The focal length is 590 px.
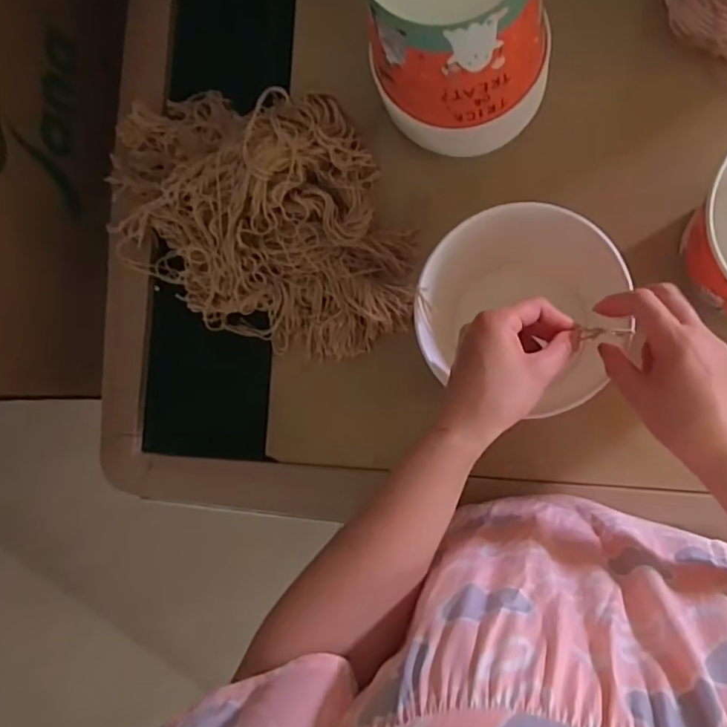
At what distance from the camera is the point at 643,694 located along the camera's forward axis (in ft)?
0.845

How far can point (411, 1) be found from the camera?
0.408m

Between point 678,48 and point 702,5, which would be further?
point 678,48

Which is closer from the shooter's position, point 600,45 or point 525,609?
point 525,609

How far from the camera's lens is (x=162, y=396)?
668 millimetres

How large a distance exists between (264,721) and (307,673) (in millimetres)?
38

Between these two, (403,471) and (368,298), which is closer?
(403,471)

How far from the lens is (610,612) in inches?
12.51

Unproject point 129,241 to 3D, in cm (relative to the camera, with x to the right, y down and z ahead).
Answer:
(-23.2, -12.5, 63.4)

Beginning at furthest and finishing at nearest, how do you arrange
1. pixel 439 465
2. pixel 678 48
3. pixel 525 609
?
1. pixel 678 48
2. pixel 439 465
3. pixel 525 609

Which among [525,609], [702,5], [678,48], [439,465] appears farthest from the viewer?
[678,48]

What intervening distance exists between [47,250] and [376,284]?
39.9 centimetres

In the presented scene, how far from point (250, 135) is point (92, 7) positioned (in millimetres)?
441

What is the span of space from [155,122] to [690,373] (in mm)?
562

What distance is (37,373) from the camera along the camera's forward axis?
29.59 inches

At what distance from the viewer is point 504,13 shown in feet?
1.314

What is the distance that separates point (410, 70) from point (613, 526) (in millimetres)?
387

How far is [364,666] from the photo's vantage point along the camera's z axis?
0.355 m

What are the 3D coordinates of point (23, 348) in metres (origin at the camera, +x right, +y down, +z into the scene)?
(-0.383, -0.018, 0.734)

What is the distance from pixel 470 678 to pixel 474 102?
42.9cm

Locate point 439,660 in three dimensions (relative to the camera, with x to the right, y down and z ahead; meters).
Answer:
(0.038, 0.139, 0.275)

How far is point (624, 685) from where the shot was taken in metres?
0.262

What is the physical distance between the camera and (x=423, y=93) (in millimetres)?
479
